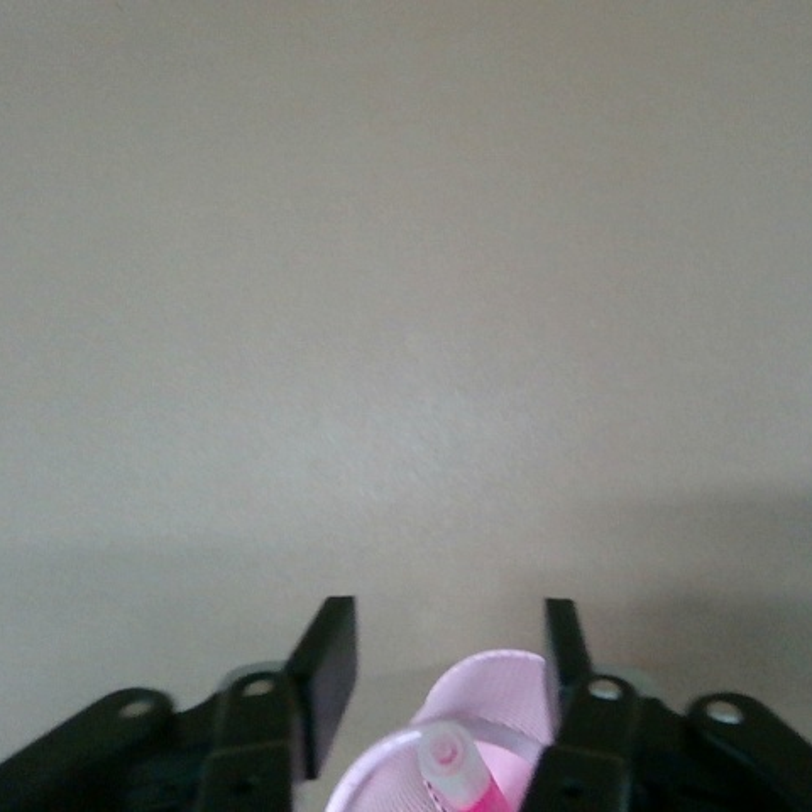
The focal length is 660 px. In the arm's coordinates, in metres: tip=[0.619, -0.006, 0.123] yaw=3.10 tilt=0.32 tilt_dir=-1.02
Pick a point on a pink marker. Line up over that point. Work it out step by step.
Pink marker: at (455, 770)
Spot straight below the gripper: (519, 605)
Offset right in the image ~ -0.010 m
Offset up in the image ~ -0.042 m
Image right, in the arm's axes = (cos(yaw), sin(yaw)) = (cos(3.10), sin(3.10)) = (-0.999, 0.042)
Image up, in the arm's axes = (-sin(yaw), cos(yaw)) = (-0.042, -0.999)
Move = offset right * image right + offset up * image up = -0.010 * (-0.999, 0.042) + (-0.042) * (-0.042, -0.999) = (0.012, 0.042) m
New position = tip + move = (0.619, -0.006) + (0.012, 0.042) = (0.631, 0.036) m
Length of the move = sqrt(0.012**2 + 0.042**2) = 0.044 m
Lined up to begin with (within 0.02 m)? 0.044 >= 0.02, so no
